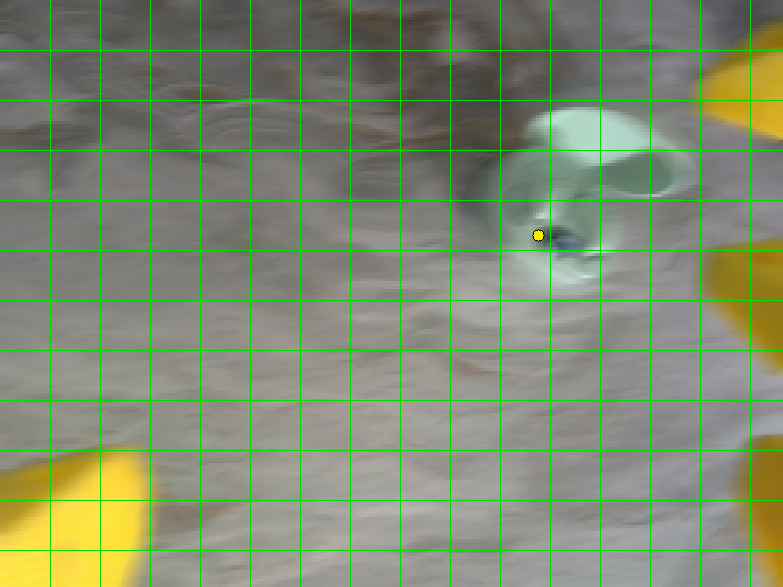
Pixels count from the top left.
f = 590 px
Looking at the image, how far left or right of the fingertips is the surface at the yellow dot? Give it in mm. 33 right
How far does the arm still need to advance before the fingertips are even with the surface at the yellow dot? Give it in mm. 115
